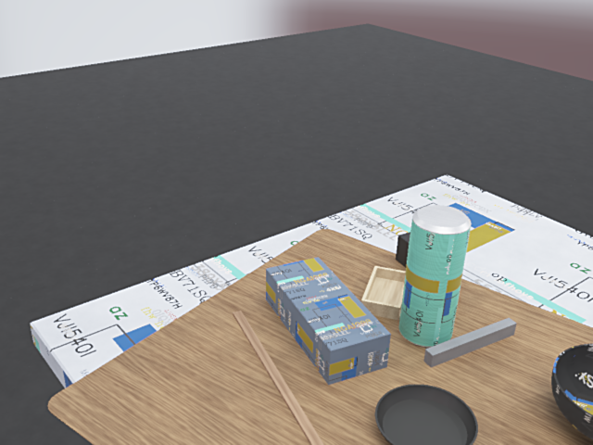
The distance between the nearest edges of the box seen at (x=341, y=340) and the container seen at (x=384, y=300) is 2 centimetres.
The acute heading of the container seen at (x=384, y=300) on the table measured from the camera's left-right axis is 73°.
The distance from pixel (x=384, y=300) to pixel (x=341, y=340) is 14 centimetres.
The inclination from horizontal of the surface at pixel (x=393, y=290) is 0°.
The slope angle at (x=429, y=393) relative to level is 61°.
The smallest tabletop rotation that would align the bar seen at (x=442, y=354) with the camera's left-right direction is 30°.
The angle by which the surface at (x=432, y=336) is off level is 90°.
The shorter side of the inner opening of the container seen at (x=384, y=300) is 3 centimetres.
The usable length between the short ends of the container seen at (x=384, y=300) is 7 centimetres.
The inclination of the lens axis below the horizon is 28°.
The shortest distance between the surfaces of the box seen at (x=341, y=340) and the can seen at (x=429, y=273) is 4 centimetres.
